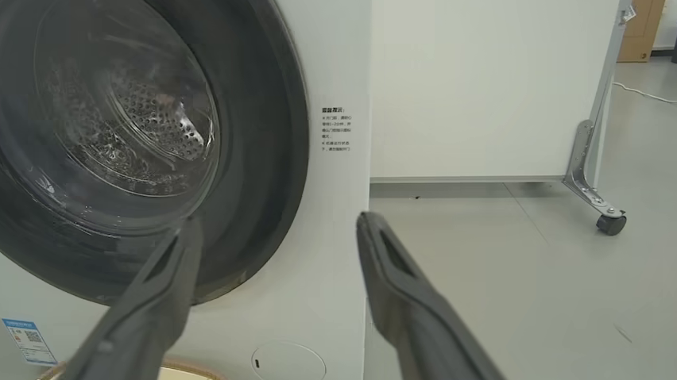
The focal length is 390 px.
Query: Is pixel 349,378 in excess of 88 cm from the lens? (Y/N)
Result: N
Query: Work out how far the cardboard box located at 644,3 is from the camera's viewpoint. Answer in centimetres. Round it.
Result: 265 cm
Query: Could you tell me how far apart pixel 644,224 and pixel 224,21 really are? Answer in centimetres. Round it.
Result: 111 cm
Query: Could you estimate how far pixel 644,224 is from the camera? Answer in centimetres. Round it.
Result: 103 cm
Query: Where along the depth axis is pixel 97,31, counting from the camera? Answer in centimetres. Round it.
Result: 38 cm
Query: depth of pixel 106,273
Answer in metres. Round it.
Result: 0.45 m
